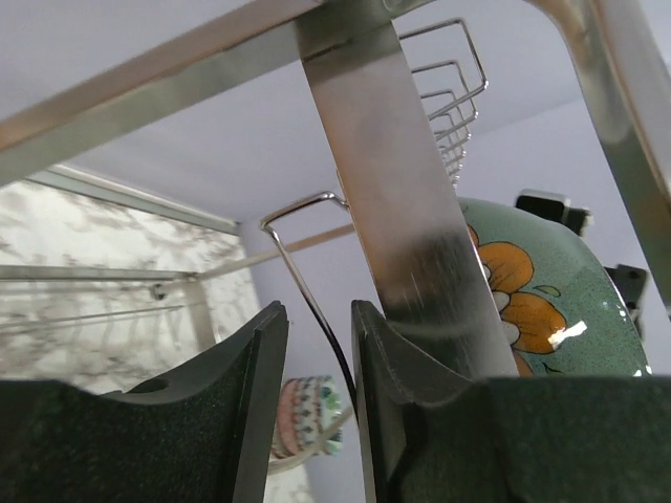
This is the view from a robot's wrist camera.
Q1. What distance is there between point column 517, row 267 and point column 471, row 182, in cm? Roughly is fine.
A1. 69cm

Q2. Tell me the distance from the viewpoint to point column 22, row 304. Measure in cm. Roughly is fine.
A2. 38cm

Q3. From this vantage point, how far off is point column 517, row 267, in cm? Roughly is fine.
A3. 15cm

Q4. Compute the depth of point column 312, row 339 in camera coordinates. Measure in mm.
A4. 874mm

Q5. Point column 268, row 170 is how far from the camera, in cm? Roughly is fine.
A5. 72cm

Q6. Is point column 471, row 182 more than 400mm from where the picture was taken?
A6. yes

